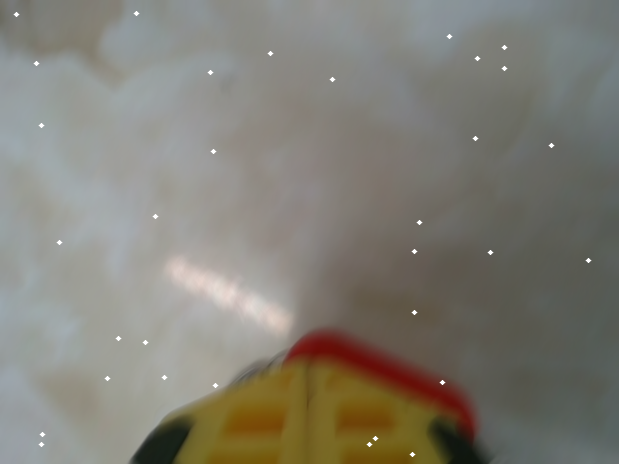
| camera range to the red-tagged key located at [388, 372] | 91 mm |
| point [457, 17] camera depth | 76 mm |
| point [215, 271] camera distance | 101 mm |
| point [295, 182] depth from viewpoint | 91 mm |
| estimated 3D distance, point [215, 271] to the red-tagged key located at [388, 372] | 51 mm |
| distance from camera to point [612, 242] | 76 mm |
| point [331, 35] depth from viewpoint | 82 mm |
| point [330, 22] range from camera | 82 mm |
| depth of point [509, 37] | 74 mm |
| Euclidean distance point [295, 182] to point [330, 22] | 35 mm |
